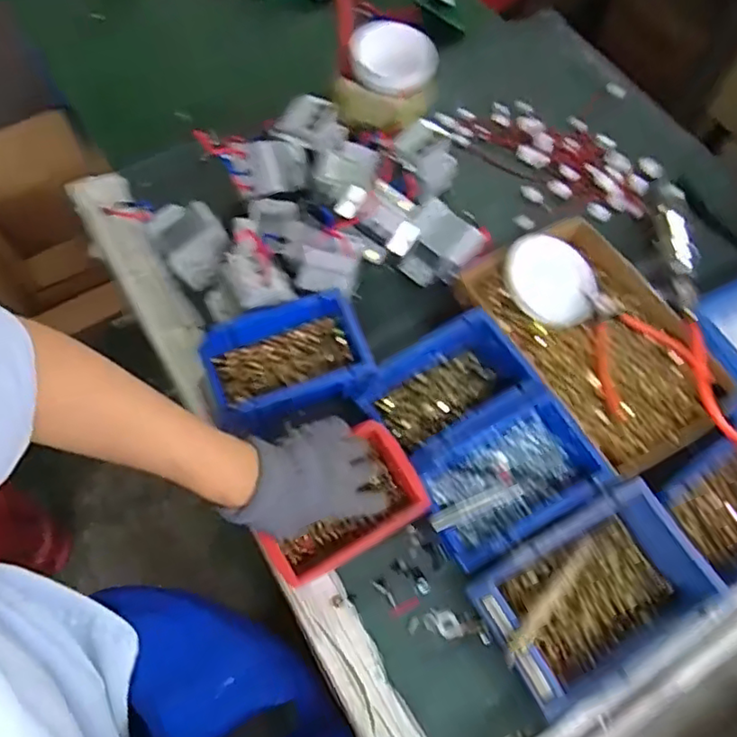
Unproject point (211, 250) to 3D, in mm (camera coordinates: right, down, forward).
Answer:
(-171, -129, 647)

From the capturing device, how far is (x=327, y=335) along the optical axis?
62.8 centimetres

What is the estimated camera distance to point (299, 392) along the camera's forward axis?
57.1 cm

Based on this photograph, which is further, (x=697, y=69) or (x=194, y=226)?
(x=697, y=69)

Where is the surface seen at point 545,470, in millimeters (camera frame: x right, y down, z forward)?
(171, 99, 577)

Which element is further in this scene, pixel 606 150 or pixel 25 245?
pixel 25 245

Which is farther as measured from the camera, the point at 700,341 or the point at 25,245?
the point at 25,245

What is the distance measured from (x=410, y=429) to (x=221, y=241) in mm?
289

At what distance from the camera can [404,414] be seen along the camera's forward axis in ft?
2.013

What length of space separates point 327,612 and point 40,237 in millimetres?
1340

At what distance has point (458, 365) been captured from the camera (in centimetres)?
64.2

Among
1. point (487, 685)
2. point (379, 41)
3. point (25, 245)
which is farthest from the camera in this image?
point (25, 245)

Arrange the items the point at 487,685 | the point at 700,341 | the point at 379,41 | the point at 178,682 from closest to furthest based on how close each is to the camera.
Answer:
the point at 178,682
the point at 487,685
the point at 700,341
the point at 379,41

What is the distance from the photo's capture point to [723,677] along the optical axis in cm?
55.4

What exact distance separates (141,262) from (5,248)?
1.055 meters

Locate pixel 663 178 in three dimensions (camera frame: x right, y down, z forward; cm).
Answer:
(39.8, -25.6, 80.3)

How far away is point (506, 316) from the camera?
0.640 metres

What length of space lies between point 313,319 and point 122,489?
3.066 feet

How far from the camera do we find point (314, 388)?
574 millimetres

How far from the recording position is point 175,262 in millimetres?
650

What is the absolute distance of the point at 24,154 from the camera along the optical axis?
1372 mm

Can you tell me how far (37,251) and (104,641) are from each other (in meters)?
1.402

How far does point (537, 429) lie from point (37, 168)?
1.345 metres
